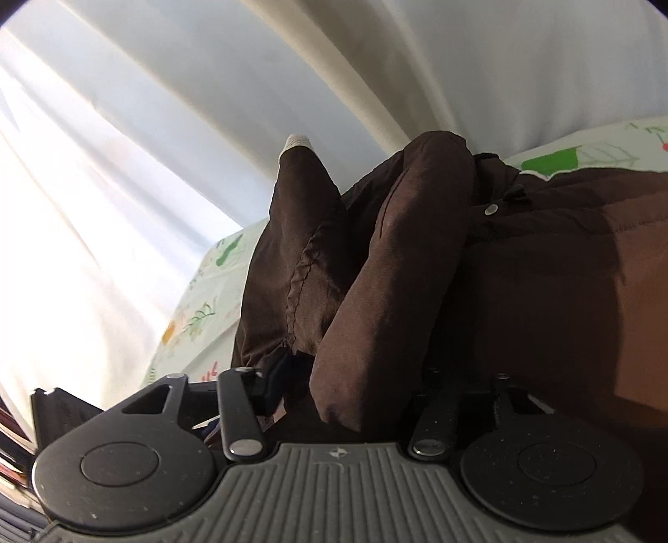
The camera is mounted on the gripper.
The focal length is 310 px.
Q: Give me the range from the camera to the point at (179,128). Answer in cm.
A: 47.2 cm
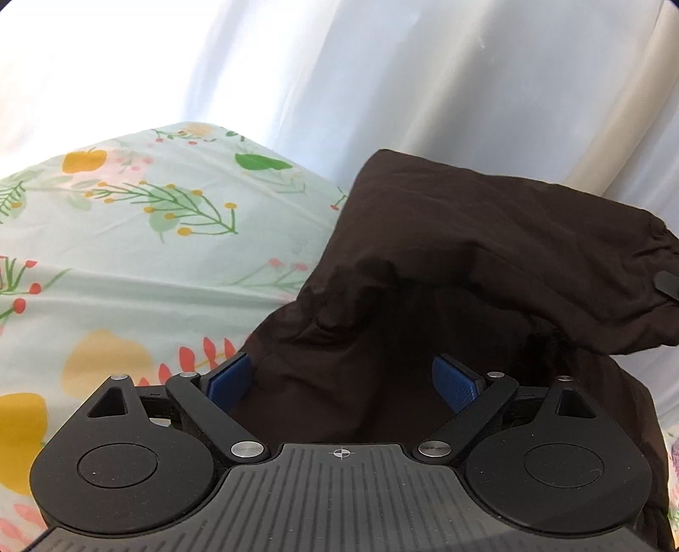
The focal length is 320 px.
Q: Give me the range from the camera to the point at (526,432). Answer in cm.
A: 6.0 cm
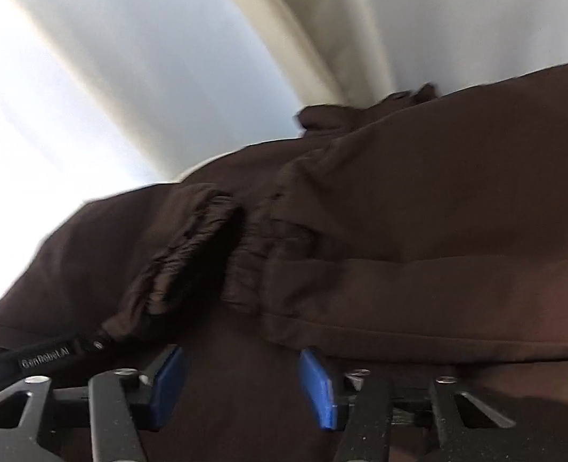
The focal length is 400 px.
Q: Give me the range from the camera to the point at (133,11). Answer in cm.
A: 35.5 cm
